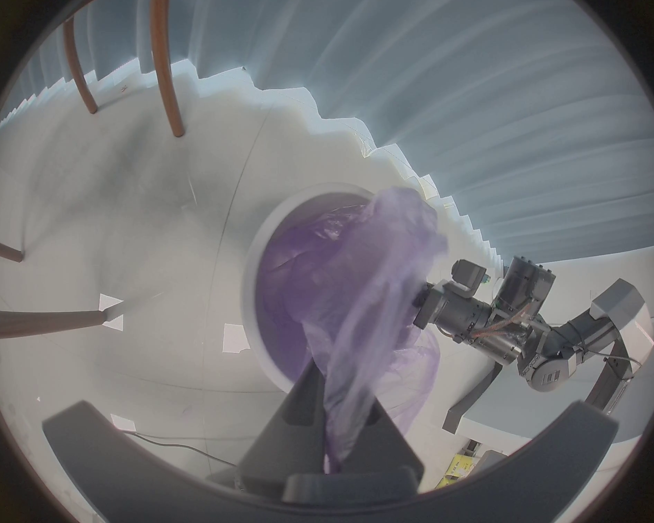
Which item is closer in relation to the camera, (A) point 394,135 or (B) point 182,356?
(B) point 182,356

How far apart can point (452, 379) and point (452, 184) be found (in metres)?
0.966

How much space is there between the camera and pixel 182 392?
0.251 meters

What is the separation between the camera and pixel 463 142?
42.1cm

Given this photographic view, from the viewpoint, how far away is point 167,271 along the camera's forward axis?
0.274 m

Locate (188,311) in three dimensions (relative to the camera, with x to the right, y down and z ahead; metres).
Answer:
(-0.267, 0.095, 0.286)

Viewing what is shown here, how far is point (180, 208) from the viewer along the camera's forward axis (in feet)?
0.955

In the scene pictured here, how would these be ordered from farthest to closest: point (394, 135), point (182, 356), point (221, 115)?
1. point (394, 135)
2. point (221, 115)
3. point (182, 356)

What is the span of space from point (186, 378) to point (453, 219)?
3.783ft

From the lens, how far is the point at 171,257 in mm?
279

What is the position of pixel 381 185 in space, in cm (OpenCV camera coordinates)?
(18.2, -25.2, 55.8)

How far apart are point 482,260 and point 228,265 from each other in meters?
1.401

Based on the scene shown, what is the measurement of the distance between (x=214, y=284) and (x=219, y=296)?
2.5cm

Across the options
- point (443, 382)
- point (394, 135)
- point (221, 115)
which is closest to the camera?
point (221, 115)

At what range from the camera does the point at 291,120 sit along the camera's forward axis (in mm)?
422

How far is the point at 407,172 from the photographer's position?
2.083ft

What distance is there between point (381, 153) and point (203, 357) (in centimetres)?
79.1

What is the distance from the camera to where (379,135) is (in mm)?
493

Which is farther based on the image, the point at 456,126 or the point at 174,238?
the point at 456,126

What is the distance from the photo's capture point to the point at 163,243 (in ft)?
0.893

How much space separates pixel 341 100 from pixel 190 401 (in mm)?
800

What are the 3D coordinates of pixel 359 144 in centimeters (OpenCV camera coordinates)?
(10.8, -39.2, 53.1)

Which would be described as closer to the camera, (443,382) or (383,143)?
(383,143)
